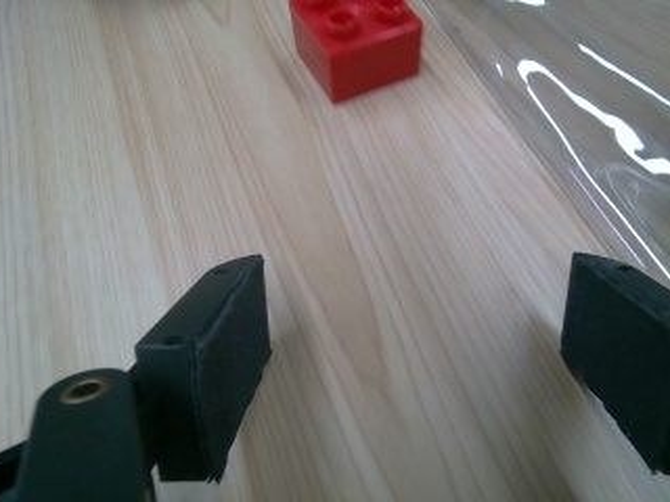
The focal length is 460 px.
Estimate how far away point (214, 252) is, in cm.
11.7
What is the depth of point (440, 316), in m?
0.108
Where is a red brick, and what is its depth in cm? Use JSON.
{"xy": [354, 42], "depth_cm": 13.0}
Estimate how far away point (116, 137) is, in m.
0.138
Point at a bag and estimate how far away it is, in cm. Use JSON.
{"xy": [668, 126], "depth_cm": 13.8}
